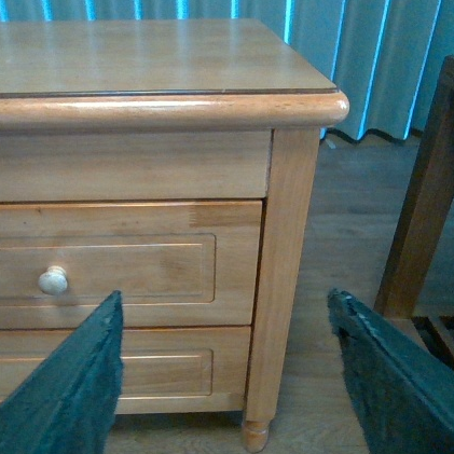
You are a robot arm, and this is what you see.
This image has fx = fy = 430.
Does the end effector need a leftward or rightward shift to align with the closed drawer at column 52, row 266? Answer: left
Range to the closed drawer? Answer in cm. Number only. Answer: 39.1
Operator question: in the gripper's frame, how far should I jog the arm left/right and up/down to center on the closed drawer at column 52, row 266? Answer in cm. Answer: left: 13.2, down: 17.4
